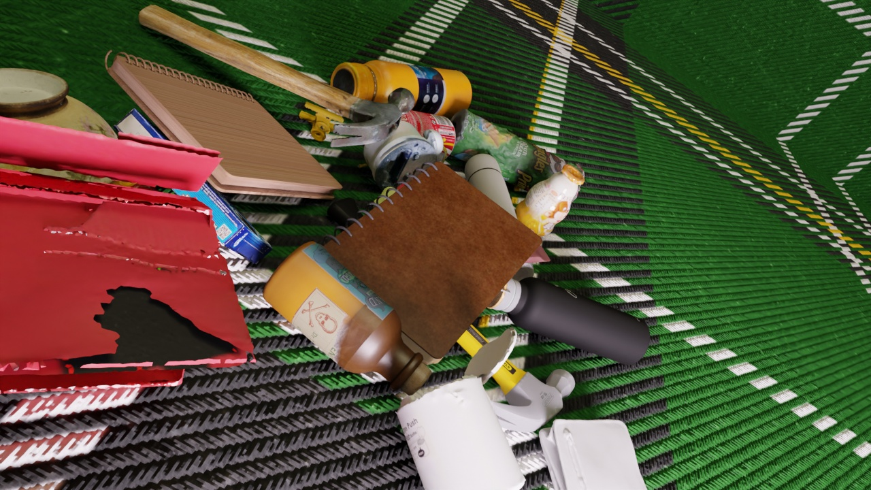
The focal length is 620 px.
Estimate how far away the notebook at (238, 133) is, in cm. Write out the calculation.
Opposite edges: (107, 53), (341, 187)
Real size parallel to the image plane: about 27.0 cm
Size in the image = sqrt((341 - 107)^2 + (187 - 53)^2) = 270 px
Distance from the camera = focal length * real size / size in the image = 620 * 27.0 / 270 = 62.0 cm
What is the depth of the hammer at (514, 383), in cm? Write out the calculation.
Opposite edges: (328, 217), (563, 407)
Real size parallel to the image plane: about 31.8 cm
Size in the image = sqrt((563 - 328)^2 + (407 - 217)^2) = 302 px
Distance from the camera = focal length * real size / size in the image = 620 * 31.8 / 302 = 65.3 cm
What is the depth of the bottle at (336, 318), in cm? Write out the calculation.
Opposite edges: (281, 263), (421, 387)
Real size parallel to the image plane: about 16.4 cm
Size in the image = sqrt((421 - 281)^2 + (387 - 263)^2) = 187 px
Distance from the camera = focal length * real size / size in the image = 620 * 16.4 / 187 = 54.4 cm
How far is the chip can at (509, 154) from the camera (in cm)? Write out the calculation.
Opposite edges: (452, 118), (559, 172)
Real size parallel to the image plane: about 18.3 cm
Size in the image = sqrt((559 - 452)^2 + (172 - 118)^2) = 120 px
Distance from the camera = focal length * real size / size in the image = 620 * 18.3 / 120 = 94.5 cm
